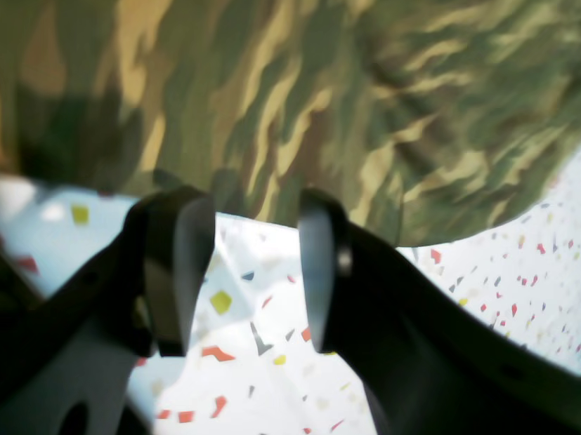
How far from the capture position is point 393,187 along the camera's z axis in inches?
9.57

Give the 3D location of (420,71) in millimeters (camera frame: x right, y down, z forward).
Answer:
(73, -83, 233)

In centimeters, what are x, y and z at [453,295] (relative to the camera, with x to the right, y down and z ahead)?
(12.6, 6.2, 31.9)

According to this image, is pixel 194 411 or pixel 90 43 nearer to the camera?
pixel 90 43

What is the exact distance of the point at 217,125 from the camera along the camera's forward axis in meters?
0.168

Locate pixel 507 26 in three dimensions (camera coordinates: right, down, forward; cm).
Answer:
(14.0, -12.5, 27.2)

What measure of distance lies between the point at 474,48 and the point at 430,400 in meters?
0.253

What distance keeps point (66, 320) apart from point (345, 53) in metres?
0.180

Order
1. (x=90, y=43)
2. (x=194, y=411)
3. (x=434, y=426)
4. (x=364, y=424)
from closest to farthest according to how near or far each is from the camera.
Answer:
(x=434, y=426)
(x=90, y=43)
(x=194, y=411)
(x=364, y=424)

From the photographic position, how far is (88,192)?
0.141 m

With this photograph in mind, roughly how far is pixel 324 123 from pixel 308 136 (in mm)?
12

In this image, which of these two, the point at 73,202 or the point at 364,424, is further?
the point at 364,424

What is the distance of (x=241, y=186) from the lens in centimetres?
18.2

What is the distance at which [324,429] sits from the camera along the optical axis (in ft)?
0.868

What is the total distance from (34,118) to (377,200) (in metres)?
0.181

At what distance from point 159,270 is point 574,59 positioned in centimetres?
37.5

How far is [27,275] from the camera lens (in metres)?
0.134

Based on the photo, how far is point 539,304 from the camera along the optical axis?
417 millimetres

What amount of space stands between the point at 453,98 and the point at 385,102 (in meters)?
0.060

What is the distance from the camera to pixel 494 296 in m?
0.360

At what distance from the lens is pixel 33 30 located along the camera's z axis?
118 millimetres

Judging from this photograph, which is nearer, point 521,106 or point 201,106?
point 201,106

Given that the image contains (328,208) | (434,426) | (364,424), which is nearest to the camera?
(434,426)
